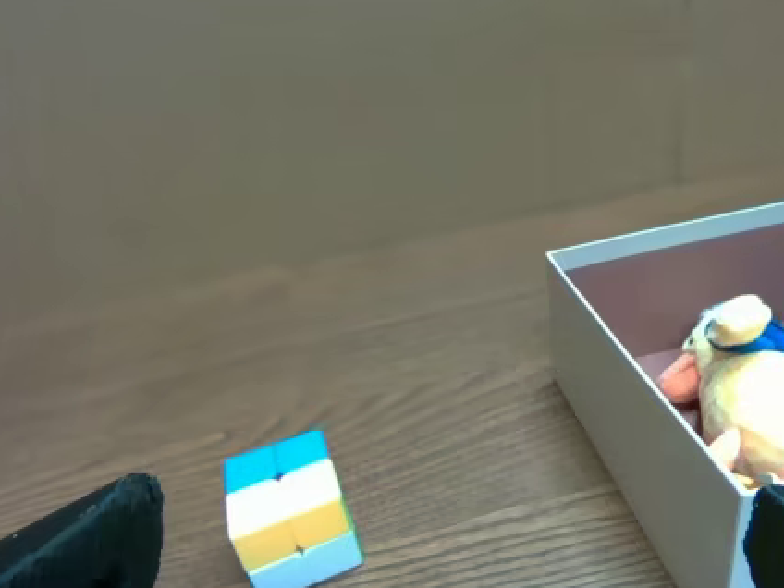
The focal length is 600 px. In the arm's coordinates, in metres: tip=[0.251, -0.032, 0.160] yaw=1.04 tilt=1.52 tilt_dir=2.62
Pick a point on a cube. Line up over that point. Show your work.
Cube: pixel (291, 527)
Going straight down, the gripper lands: below the image
Error right in the image ≈ -0.088 m
Error up in the image ≈ 0.111 m
Image right, in the arm's axes = (cos(yaw), sin(yaw)) = (cos(1.04), sin(1.04)) = (0.506, 0.862)
Image up, in the arm's axes = (-sin(yaw), cos(yaw)) = (-0.862, 0.506)
Move = error right × image right + error up × image up = -0.088 × (0.506, 0.862) + 0.111 × (-0.862, 0.506) = (-0.140, -0.020) m
Goal = tip + move = (0.251, -0.032) + (-0.140, -0.020) = (0.111, -0.052) m
Distance to move = √((-0.140)² + (-0.020)²) = 0.141 m
Lined up before the move (within 0.02 m)? 0.141 ≥ 0.02, so no
